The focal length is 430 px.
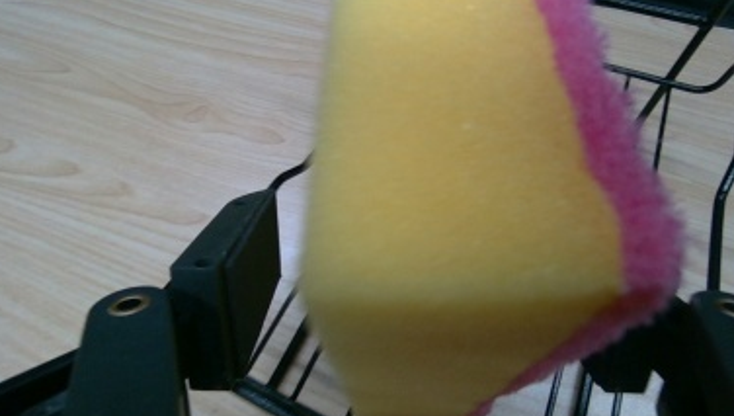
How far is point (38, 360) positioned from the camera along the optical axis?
17.5 centimetres

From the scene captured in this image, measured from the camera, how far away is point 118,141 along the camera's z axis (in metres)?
0.24

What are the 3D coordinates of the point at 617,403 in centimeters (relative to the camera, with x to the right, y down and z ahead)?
(9.1, 7.1, 15.3)

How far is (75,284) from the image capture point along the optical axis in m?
0.19

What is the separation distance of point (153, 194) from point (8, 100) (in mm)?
136

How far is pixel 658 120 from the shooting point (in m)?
0.23

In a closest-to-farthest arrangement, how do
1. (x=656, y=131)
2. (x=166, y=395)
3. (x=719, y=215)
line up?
(x=166, y=395) → (x=719, y=215) → (x=656, y=131)

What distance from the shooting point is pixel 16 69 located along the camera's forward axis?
280 millimetres

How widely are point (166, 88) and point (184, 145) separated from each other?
0.05m

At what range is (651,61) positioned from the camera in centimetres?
25.3

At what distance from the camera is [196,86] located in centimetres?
26.0

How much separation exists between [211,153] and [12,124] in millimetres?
131

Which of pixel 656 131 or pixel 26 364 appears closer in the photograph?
pixel 26 364

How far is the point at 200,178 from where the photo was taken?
22.1 cm

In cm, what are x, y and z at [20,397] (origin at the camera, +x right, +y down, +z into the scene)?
(-5.3, 2.9, 6.4)

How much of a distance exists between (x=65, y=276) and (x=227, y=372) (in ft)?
0.54

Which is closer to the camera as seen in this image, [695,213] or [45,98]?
[695,213]

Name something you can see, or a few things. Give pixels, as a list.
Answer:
- yellow sponge (463, 215)
